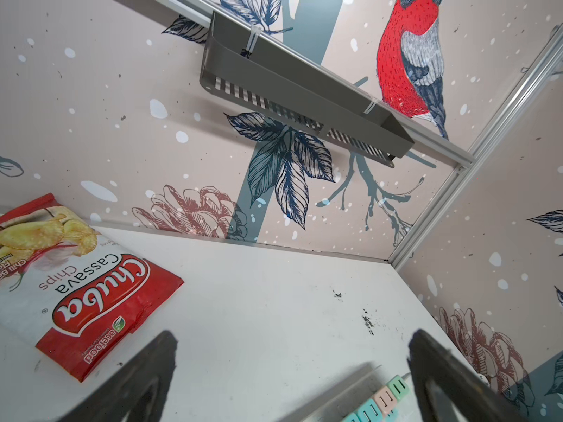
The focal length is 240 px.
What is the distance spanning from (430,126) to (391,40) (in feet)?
0.85

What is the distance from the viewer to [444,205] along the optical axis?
77.7 centimetres

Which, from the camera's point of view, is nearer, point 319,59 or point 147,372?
point 147,372

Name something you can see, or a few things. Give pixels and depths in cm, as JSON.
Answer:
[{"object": "chips bag", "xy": [64, 285], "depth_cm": 33.9}]

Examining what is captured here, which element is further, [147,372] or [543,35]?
[543,35]

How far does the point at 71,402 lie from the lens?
28.7 centimetres

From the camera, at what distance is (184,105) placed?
0.47 metres

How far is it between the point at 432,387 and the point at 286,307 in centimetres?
46.3

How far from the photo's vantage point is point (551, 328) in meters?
0.52

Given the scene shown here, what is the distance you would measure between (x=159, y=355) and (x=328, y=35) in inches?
21.87

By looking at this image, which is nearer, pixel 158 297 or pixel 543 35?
pixel 158 297

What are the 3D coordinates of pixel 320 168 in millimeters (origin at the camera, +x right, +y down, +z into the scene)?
(106, -107, 632)

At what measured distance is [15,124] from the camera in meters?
0.41

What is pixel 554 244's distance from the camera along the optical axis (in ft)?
1.74

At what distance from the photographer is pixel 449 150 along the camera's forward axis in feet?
2.14

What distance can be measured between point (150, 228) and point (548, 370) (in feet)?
3.16

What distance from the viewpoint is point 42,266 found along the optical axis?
0.34 metres

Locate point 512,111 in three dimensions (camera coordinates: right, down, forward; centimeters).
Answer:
(65.6, -26.5, 64.0)
